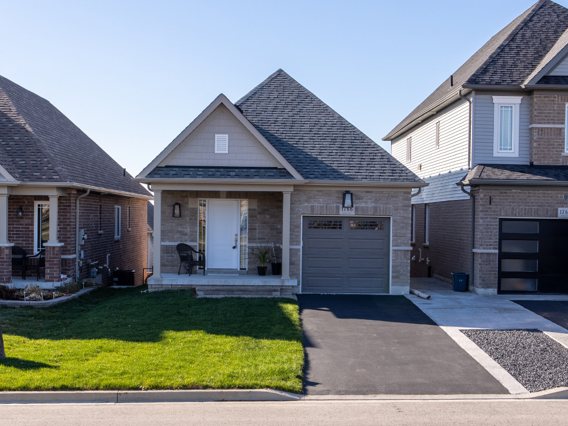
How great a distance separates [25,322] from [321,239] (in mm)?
8130

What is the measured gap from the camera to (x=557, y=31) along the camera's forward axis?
16907 millimetres

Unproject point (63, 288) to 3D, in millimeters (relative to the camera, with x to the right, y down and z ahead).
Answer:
(-6414, 2183, 13815)

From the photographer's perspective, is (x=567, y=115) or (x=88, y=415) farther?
(x=567, y=115)

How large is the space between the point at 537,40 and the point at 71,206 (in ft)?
55.5

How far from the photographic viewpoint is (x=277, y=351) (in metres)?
8.42

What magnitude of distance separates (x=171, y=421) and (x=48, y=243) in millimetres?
9761

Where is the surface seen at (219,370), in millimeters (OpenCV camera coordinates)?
(-996, 2437, 7322)

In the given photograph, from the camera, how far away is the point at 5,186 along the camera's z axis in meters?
13.6

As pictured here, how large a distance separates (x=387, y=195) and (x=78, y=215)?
10066mm

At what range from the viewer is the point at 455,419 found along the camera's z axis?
19.8ft

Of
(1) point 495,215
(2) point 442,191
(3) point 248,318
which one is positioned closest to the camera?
(3) point 248,318

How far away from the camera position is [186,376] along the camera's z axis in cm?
707

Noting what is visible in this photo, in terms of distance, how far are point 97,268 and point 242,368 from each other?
38.0 ft

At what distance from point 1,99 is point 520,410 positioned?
58.3 feet

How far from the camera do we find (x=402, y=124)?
2279 centimetres

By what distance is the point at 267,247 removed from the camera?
586 inches

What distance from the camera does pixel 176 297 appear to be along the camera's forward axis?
506 inches

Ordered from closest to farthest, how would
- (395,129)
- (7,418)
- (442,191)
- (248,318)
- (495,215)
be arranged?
(7,418), (248,318), (495,215), (442,191), (395,129)

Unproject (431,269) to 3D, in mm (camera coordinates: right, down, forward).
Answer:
(5941, 2280, 18877)

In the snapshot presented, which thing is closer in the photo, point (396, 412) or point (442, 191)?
point (396, 412)

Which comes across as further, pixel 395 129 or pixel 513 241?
pixel 395 129

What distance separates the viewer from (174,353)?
819 cm
